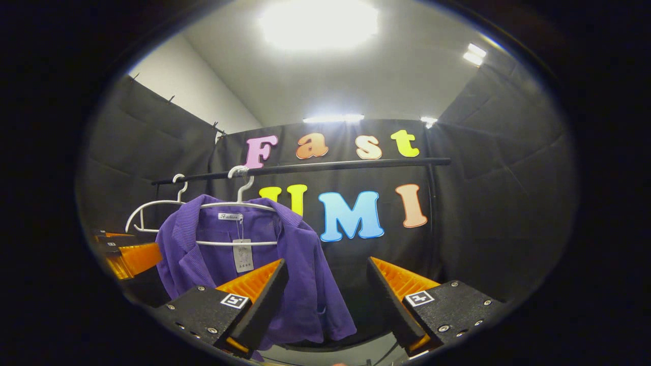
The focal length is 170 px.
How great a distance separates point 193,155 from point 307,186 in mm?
953

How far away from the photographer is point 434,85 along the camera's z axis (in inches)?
61.69

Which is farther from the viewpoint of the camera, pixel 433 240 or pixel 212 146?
pixel 212 146

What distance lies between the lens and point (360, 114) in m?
2.609

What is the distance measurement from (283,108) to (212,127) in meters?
1.591

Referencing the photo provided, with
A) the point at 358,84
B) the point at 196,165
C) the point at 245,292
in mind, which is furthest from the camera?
the point at 358,84

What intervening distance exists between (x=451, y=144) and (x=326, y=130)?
2.928 feet

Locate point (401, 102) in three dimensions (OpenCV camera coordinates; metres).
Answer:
(1.239, -1.585, 2.151)

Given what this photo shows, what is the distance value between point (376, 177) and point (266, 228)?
0.745 metres

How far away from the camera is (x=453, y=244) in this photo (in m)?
0.609

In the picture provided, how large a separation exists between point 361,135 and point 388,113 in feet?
6.426

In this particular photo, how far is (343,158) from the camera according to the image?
1.031 m

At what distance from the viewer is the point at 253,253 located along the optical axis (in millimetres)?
322

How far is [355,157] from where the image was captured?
102.5 centimetres

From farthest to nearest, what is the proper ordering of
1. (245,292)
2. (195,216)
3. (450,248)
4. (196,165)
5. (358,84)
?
(358,84) → (196,165) → (450,248) → (195,216) → (245,292)

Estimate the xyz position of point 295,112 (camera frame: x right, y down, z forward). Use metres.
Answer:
(-0.545, -1.492, 2.555)

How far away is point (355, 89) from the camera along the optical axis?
200.3cm

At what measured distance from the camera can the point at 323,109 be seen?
2.525 metres

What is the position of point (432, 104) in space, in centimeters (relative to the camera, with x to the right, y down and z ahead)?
(180.4, -160.0, 200.8)

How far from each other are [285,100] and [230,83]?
101.3 centimetres

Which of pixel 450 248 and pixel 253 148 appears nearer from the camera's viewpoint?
pixel 450 248

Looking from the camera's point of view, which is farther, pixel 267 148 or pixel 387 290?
pixel 267 148

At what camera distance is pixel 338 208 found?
864 millimetres
